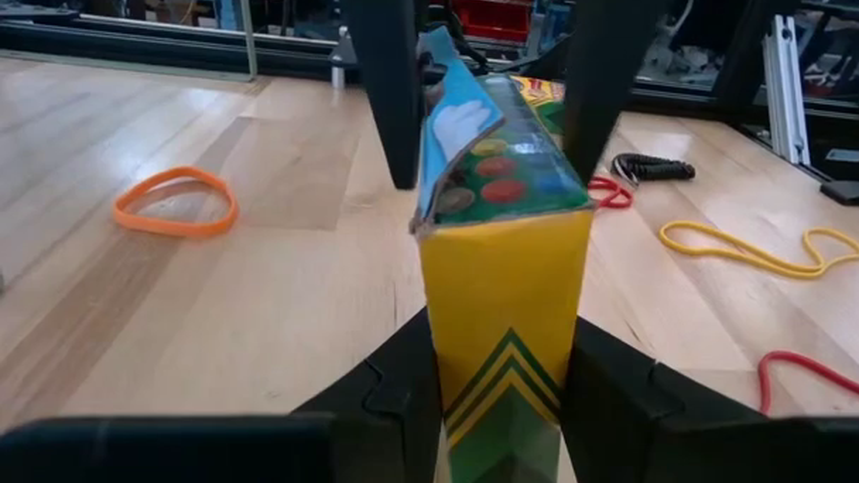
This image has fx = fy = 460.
Prompt: What's the range from the camera to the yellow-and-green crayon box seen at 500,225?
Response: I'd estimate 0.07 m.

